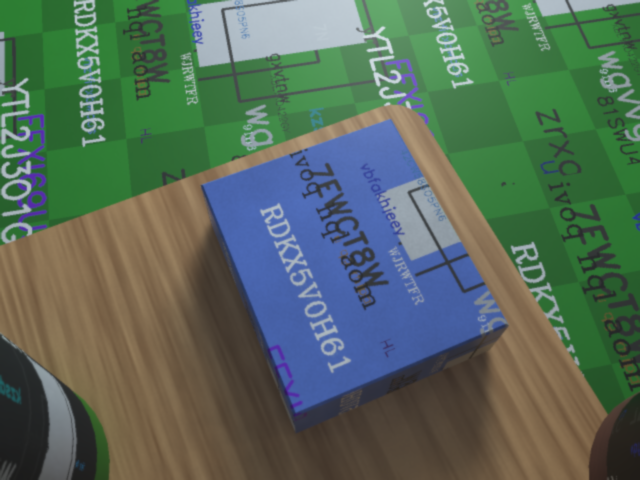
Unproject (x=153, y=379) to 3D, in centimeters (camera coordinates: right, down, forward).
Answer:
(-5.6, 4.7, 23.3)

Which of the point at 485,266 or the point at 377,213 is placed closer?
the point at 377,213

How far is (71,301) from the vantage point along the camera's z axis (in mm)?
244

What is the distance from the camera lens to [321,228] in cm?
22.8

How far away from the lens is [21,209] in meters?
0.261

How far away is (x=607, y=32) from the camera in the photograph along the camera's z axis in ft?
0.997

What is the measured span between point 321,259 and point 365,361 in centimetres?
3.6

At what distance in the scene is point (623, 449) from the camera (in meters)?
0.198

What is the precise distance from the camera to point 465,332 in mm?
213

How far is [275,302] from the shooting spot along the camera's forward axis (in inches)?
8.51

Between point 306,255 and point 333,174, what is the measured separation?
0.032 metres

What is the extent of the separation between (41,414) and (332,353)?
84mm

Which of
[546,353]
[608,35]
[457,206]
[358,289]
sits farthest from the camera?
[608,35]

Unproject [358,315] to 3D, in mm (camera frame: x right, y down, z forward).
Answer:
(12, 24, 215)

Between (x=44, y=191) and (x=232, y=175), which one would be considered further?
(x=44, y=191)

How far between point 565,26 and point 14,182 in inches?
9.49

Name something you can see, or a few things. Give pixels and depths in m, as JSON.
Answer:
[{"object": "box", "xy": [349, 272], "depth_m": 0.221}]

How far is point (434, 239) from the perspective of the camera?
0.227m
